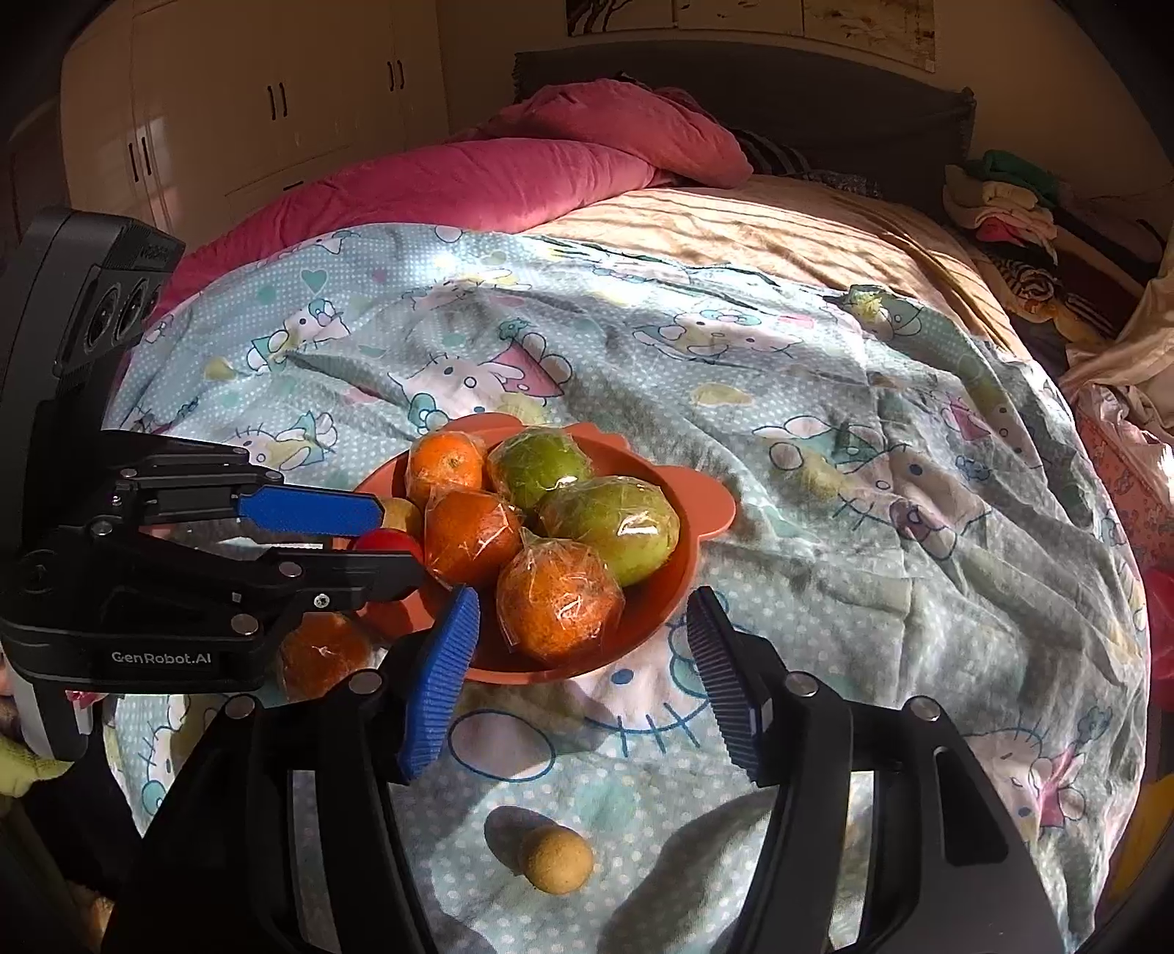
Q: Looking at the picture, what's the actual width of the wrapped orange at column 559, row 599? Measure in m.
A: 0.036 m
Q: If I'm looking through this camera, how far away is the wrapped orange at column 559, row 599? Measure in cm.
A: 12.5 cm
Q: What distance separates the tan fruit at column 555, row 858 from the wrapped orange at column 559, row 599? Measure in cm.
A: 8.0 cm
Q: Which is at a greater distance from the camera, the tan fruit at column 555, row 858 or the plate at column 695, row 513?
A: The plate
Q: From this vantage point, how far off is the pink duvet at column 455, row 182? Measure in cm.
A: 48.6 cm
